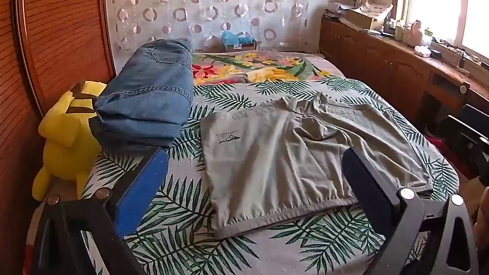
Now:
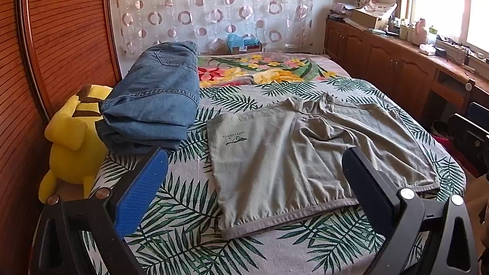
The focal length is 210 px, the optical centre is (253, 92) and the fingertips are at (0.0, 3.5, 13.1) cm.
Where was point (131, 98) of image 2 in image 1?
[124, 95]
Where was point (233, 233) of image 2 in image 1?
[226, 232]
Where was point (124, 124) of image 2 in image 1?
[118, 121]
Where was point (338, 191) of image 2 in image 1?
[331, 191]
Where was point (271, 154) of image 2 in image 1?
[264, 153]
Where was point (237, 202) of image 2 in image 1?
[230, 201]
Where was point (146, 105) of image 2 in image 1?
[139, 102]
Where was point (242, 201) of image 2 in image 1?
[235, 201]
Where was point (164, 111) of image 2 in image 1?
[158, 109]
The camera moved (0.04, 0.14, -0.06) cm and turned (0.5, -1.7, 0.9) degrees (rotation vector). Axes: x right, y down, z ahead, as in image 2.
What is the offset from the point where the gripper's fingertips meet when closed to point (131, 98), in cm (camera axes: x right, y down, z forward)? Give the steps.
In image 1: (124, 95)
Lens distortion: too large to triangulate
Depth by eye ≈ 29.9 cm
Right of the camera ≈ -19.9 cm
Down from the camera ≈ 0.9 cm
From the fingertips = (right, down, depth) - fingertips = (-19.9, 0.9, 29.9) - (0.0, 3.5, 13.1) = (-19.9, -2.6, 16.8) cm
Between the fingers? no
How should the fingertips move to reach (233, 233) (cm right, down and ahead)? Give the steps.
In image 1: (226, 232)
Lens distortion: too large to triangulate
Depth by eye ≈ 19.0 cm
Right of the camera ≈ -2.2 cm
Down from the camera ≈ 15.3 cm
From the fingertips = (right, down, depth) - fingertips = (-2.2, 15.3, 19.0) - (0.0, 3.5, 13.1) = (-2.2, 11.8, 5.9) cm
Between the fingers? no
